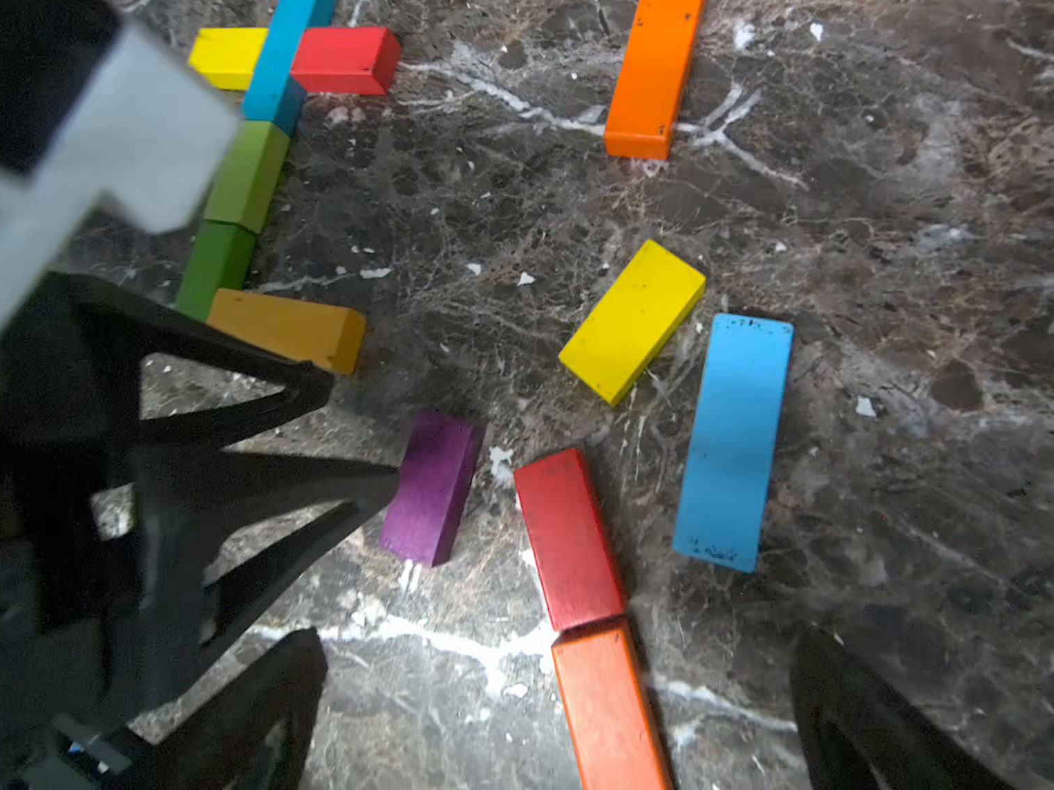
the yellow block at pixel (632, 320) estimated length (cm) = 6.1
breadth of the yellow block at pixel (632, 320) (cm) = 3.2
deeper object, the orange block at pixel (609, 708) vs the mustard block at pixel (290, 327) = mustard block
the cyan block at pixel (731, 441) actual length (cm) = 8.6
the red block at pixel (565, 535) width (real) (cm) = 3.1
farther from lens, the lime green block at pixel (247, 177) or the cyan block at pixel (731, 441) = lime green block
